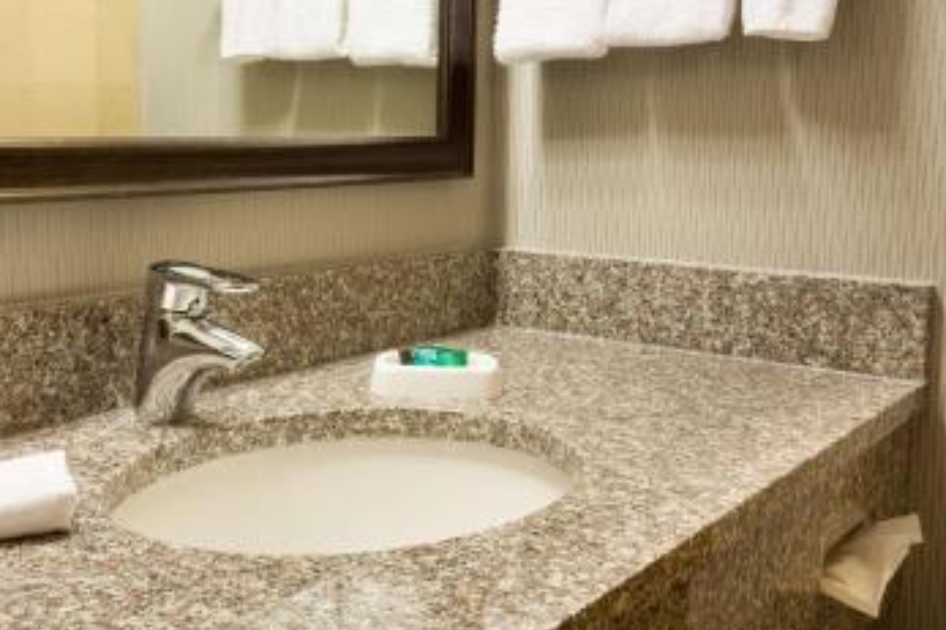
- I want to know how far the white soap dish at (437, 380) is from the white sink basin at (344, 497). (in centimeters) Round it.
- 13 cm
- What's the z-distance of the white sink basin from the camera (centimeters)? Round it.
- 133 cm
